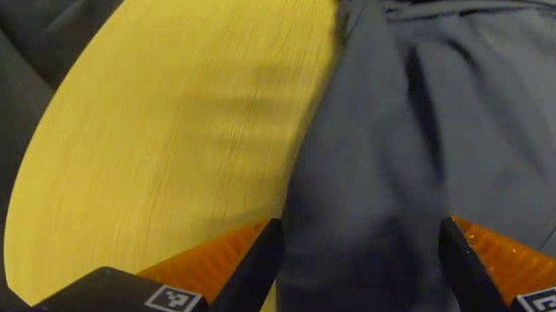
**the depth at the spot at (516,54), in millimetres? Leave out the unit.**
192

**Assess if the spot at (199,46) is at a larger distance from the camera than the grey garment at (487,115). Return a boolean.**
True

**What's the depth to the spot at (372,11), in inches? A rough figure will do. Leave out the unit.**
9

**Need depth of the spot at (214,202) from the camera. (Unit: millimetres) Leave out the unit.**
212

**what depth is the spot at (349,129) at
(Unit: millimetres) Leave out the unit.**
209

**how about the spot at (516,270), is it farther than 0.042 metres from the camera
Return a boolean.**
True

